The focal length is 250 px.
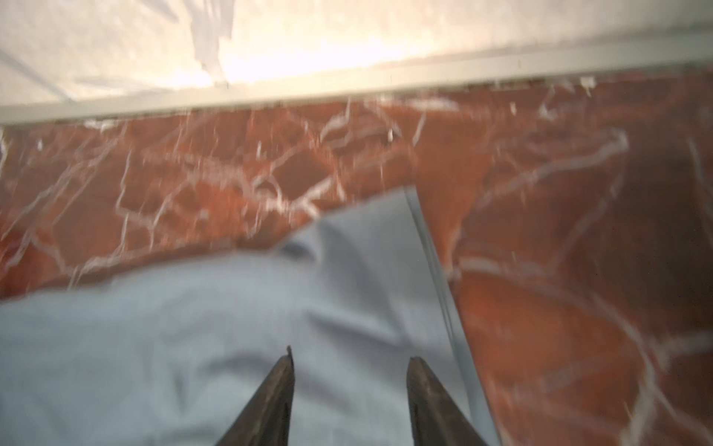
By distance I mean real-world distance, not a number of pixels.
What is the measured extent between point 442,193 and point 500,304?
70 mm

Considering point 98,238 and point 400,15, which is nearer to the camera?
point 400,15

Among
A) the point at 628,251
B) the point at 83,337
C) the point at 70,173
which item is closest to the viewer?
the point at 628,251

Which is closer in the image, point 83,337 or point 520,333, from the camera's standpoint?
point 520,333

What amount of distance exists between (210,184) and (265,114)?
0.07 metres

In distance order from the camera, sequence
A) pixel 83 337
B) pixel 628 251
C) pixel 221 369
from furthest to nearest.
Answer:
pixel 83 337 → pixel 221 369 → pixel 628 251

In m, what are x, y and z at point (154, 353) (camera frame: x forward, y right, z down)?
(0.185, -0.143, 0.089)

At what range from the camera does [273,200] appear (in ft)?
0.62

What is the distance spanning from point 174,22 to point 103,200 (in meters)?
0.16

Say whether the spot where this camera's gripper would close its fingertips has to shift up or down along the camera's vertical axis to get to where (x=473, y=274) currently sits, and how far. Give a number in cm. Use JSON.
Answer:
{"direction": "up", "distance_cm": 2.2}

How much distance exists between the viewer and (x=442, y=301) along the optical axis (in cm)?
15.1

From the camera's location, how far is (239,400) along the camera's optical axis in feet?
0.54

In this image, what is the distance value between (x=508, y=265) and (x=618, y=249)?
57 mm

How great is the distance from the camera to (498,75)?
0.19 meters

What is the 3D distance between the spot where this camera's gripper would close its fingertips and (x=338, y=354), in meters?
0.07

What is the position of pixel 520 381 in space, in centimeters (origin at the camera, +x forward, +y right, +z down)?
(13.6, 9.4, 8.0)

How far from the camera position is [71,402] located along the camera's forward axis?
0.19 metres

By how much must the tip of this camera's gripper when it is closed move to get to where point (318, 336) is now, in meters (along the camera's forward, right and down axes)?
(0.068, -0.018, 0.017)

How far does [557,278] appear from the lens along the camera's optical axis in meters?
0.14

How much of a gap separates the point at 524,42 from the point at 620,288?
0.17m

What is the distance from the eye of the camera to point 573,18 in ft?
0.56

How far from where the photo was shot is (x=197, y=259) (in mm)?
193

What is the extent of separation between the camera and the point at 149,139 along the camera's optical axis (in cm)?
22.7

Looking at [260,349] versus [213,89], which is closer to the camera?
[260,349]

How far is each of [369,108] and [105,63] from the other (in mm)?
259

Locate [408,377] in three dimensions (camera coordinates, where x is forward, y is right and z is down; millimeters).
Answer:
(91, 22, 52)

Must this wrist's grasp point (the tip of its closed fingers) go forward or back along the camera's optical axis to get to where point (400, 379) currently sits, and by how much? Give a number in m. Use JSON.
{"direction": "forward", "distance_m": 0.054}
